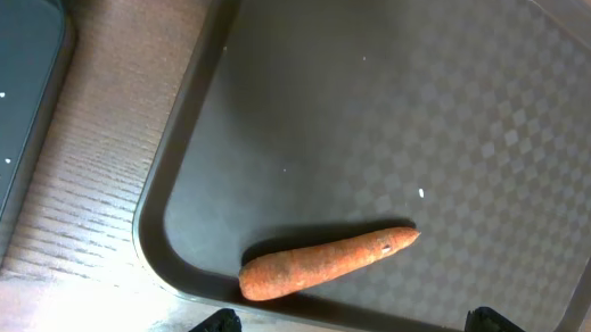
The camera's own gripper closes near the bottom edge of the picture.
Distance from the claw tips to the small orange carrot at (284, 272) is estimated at 14.1cm.
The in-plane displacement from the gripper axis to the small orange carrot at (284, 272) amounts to 4.1cm to the left and 7.1cm down.
